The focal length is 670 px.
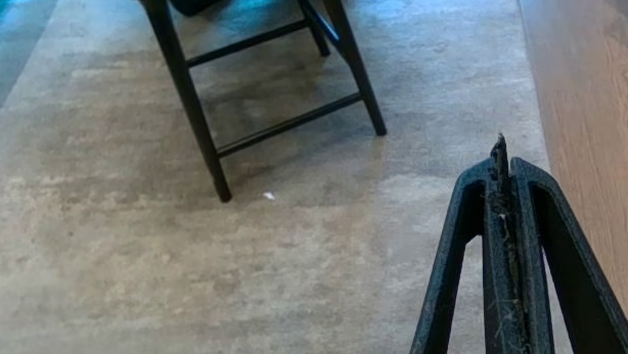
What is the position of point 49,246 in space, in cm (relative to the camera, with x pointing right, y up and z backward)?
(-59.1, -16.4, -165.1)

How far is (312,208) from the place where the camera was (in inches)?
60.21

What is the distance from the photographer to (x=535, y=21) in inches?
70.32

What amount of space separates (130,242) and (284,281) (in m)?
0.398

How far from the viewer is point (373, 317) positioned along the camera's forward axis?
1.300 m

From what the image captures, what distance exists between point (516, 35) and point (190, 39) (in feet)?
3.129

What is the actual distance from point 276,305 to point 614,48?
1084 mm

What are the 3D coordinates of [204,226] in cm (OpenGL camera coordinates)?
(-24.0, -11.6, -157.3)

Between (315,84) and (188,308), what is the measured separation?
70.0 centimetres

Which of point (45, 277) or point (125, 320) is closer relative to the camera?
point (125, 320)

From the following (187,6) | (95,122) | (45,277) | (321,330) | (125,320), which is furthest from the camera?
(187,6)

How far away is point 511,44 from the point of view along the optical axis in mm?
1744

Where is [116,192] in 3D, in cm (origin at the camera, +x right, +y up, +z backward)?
(-46.4, -4.3, -171.8)

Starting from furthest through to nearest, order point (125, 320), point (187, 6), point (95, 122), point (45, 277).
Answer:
point (187, 6), point (95, 122), point (45, 277), point (125, 320)

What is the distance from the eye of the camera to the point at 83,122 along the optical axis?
1.932 meters

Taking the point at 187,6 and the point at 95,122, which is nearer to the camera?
the point at 95,122

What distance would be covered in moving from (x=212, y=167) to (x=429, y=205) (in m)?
0.490

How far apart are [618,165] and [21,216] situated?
1.416 metres

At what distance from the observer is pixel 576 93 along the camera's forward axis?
61.75 inches

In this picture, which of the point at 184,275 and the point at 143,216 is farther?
the point at 143,216

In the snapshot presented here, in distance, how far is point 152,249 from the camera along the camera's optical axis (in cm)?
156.4

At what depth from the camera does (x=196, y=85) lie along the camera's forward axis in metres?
1.924

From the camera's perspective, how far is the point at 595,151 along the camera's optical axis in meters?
1.432
